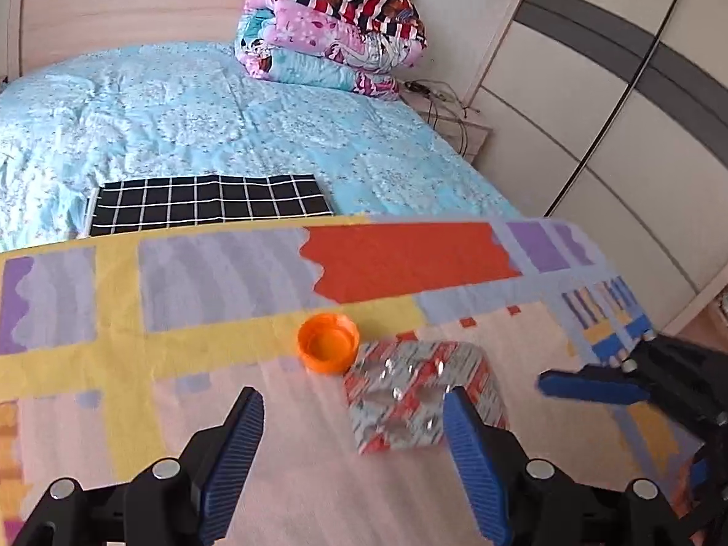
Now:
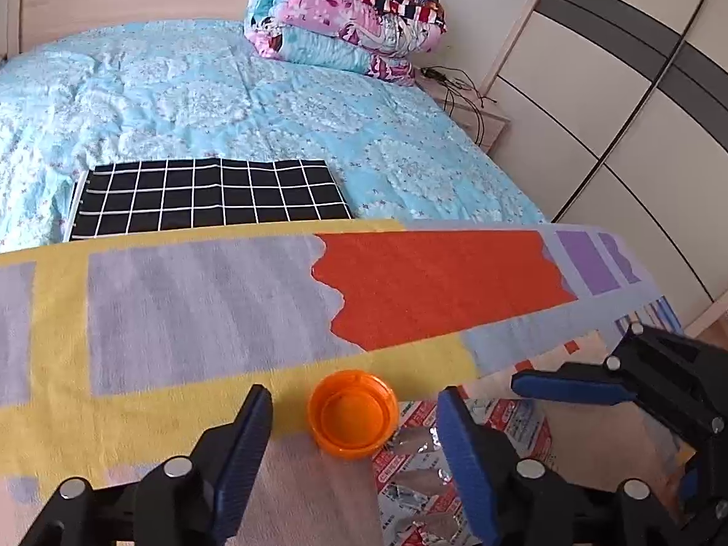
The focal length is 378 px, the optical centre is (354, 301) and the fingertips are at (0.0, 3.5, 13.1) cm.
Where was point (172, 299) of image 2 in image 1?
[201, 269]
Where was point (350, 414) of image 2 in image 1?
[326, 341]
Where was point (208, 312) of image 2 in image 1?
[226, 278]
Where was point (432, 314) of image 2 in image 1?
[392, 281]
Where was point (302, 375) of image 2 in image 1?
[292, 319]
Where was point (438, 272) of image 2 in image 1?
[398, 253]
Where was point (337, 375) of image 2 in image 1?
[317, 317]
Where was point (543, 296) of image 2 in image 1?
[489, 271]
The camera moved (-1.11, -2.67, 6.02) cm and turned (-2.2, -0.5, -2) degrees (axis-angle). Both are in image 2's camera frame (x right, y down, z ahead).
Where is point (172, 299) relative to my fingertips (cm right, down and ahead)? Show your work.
In image 1: (201, 269)
Lens distortion: significant, but it mostly cancels in the depth
Without the rotation = (201, 269) rotated by (2.2, 0.5, 2) degrees = (206, 249)
Disparity in y = 249 − 299 = -50 px
Pixels from centre = 249 − 301 = -52 px
Depth = (focal length × move down − pixels from centre × move ahead) / disparity = (378 × (-2.67) − (-52) × 6.02) / (-50) = (-1009.26 − (-313.04)) / (-50) = -696.22 / (-50) = 13.9 cm
Right of the camera ≈ -7.3 cm
Down from the camera ≈ -0.1 cm
From the fingertips = (right, down, depth) − fingertips = (-7.3, -0.1, 13.9) − (0.0, 3.5, 13.1) = (-7.3, -3.6, 0.8) cm
Is that point where the fingertips would close? no
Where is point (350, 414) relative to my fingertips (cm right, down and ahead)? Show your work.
In image 1: (326, 341)
Lens distortion: small
Without the rotation = (326, 341) rotated by (2.2, 0.5, 2) degrees = (328, 325)
Disparity in y = 325 − 414 = -89 px
Pixels from centre = 325 − 301 = 24 px
Depth = (focal length × move down − pixels from centre × move ahead) / disparity = (378 × (-2.67) − 24 × 6.02) / (-89) = (-1009.26 − 144.48) / (-89) = -1153.74 / (-89) = 13.0 cm
Right of the camera ≈ -0.2 cm
Down from the camera ≈ 4.0 cm
From the fingertips = (right, down, depth) − fingertips = (-0.2, 4.0, 13.0) − (0.0, 3.5, 13.1) = (-0.2, 0.5, -0.1) cm
Is that point where the fingertips would close? yes
